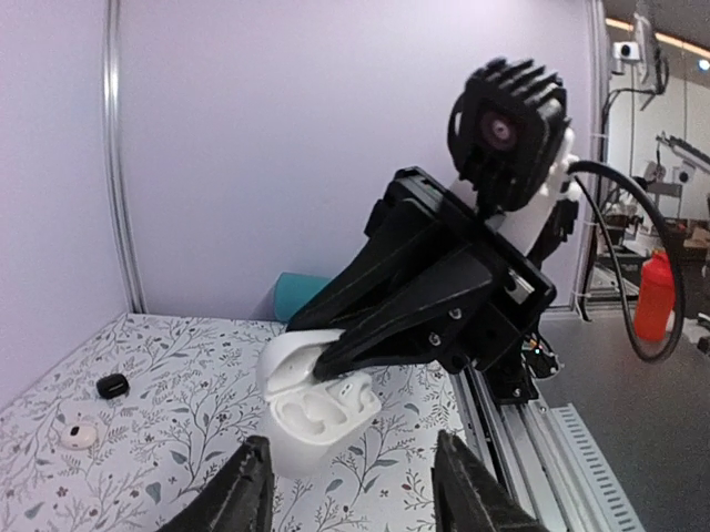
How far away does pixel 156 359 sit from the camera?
0.598 m

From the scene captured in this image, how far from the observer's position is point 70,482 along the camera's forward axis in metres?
0.311

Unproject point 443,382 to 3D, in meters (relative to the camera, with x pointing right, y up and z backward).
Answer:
(0.137, -0.184, -0.540)

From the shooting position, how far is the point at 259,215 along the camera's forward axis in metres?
0.746

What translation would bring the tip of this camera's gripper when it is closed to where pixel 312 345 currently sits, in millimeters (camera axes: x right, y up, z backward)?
(-14, 23, -32)

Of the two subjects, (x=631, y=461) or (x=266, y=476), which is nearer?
(x=266, y=476)

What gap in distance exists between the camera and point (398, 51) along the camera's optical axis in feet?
2.070

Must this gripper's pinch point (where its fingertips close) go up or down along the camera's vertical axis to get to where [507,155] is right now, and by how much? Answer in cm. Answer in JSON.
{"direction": "up", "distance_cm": 8.8}

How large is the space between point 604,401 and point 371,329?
50.9cm

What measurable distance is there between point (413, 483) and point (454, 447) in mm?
342

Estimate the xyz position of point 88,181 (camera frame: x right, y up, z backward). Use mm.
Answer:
(-553, 167, -649)

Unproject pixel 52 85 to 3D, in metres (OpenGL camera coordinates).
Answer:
(-0.562, 0.329, -0.503)

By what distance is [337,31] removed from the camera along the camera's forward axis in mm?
626

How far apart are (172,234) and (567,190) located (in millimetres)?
800

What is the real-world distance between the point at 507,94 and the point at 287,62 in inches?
25.96

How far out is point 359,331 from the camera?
0.135m

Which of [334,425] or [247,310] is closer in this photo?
[334,425]

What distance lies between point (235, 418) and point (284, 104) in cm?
55.4

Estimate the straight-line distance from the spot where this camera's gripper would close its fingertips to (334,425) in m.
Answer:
0.020

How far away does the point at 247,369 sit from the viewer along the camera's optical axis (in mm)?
580

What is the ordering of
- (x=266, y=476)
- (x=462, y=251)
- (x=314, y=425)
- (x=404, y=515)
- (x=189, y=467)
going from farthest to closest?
1. (x=189, y=467)
2. (x=404, y=515)
3. (x=462, y=251)
4. (x=314, y=425)
5. (x=266, y=476)

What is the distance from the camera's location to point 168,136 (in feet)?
2.317

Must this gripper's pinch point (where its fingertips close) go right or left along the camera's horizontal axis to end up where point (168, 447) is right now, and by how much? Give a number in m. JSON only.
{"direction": "left", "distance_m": 0.232}

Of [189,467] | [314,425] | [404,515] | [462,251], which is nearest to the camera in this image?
[314,425]

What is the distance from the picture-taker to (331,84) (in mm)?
659

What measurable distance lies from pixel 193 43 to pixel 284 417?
79.2 cm

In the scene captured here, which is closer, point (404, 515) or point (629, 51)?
point (404, 515)
